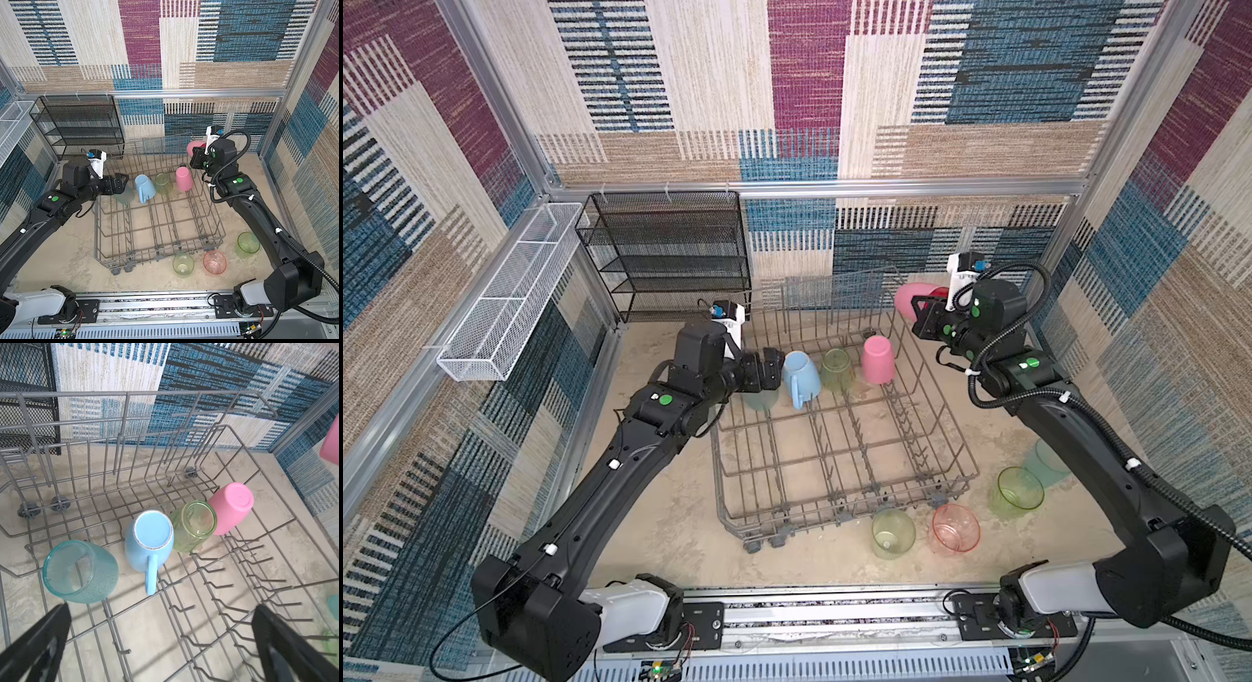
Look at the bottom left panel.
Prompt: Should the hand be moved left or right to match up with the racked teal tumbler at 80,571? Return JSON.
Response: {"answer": "left"}

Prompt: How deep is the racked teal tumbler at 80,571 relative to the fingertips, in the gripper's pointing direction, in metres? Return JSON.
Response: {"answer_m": 0.096}

